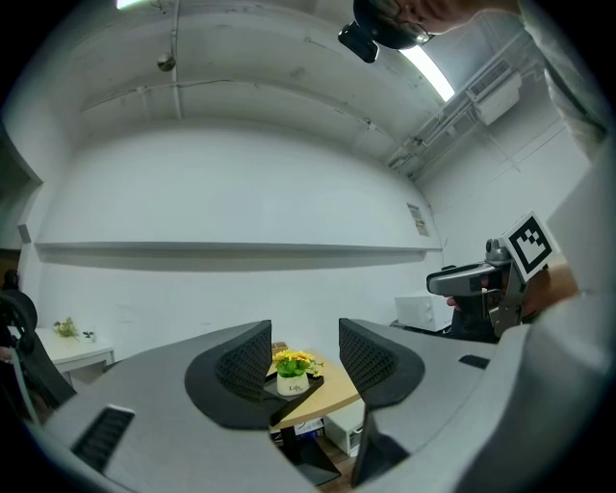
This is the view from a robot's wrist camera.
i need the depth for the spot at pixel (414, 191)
234 centimeters
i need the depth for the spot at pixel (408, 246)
155 centimeters
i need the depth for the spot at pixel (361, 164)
185 centimeters
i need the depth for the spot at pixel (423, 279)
172 centimeters
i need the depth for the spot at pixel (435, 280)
16 centimeters
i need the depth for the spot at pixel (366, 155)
206 centimeters
